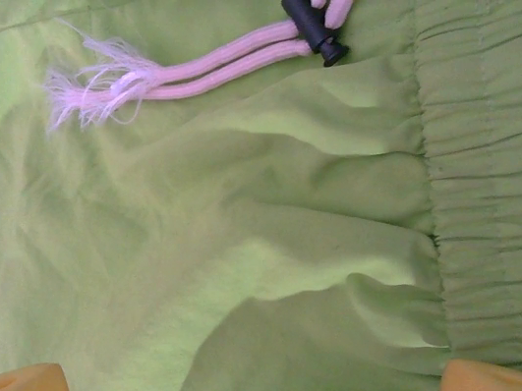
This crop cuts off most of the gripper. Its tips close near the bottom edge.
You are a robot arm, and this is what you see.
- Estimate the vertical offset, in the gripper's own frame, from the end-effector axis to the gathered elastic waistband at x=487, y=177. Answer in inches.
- Move the gripper 1.8 in up.
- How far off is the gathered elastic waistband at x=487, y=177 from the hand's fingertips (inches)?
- 2.8 in in a straight line.
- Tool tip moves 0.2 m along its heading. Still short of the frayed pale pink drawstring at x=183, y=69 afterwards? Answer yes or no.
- no
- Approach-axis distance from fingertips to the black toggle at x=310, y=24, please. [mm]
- It's 59 mm.
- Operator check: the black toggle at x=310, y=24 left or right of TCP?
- Should be right.
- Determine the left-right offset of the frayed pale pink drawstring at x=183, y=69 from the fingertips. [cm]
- 2.4 cm left.
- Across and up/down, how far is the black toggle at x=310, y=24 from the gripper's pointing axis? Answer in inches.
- You'd move 0.7 in right and 3.1 in up.
